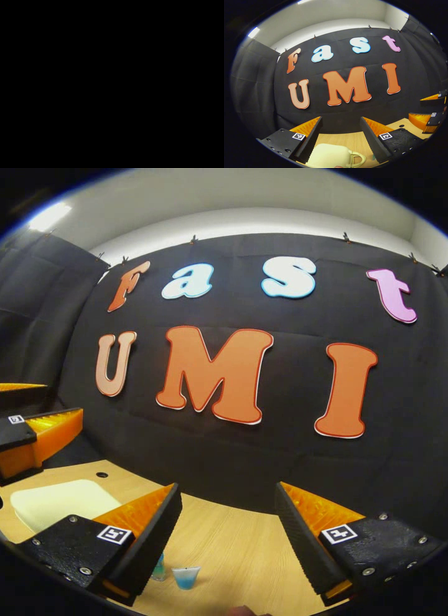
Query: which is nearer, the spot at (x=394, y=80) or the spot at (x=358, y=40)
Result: Should be the spot at (x=394, y=80).
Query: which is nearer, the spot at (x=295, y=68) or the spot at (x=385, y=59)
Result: Should be the spot at (x=385, y=59).
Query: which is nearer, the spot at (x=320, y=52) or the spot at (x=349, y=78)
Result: Should be the spot at (x=349, y=78).
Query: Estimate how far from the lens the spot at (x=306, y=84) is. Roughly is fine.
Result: Roughly 685 millimeters.
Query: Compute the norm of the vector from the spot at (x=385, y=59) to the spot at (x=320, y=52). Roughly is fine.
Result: roughly 679 millimeters
